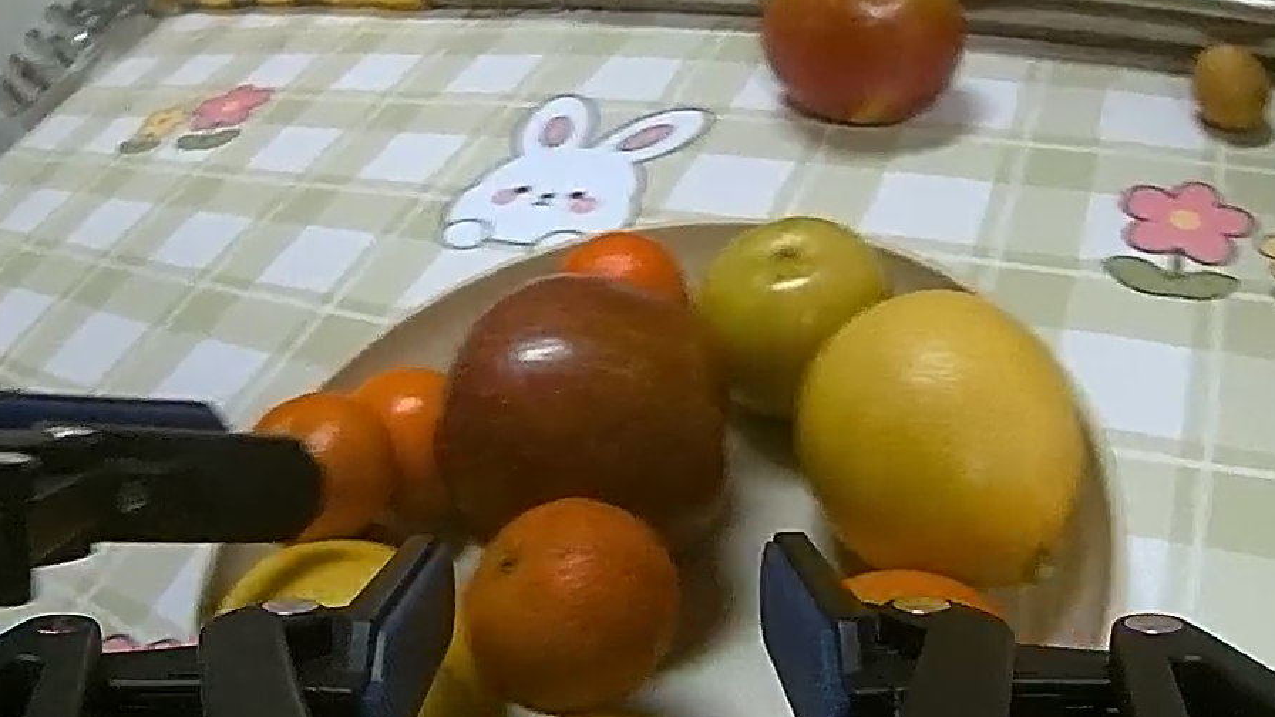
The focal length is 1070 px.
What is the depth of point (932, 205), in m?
0.31
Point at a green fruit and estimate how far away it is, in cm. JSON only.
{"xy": [791, 298], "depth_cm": 23.0}
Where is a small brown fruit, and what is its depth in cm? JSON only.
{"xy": [1228, 84], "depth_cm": 29.1}
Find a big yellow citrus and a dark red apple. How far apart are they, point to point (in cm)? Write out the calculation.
Big yellow citrus: at (934, 440), depth: about 18.2 cm
Dark red apple: at (585, 411), depth: about 19.5 cm
Gap in the image plane: about 6.2 cm
Depth gap = 19.5 - 18.2 = 1.3 cm
Distance = sqrt(gap in the image plane^2 + depth gap^2) = sqrt(6.2^2 + 1.3^2) = 6.3 cm
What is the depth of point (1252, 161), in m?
0.29
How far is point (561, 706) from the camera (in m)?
0.16
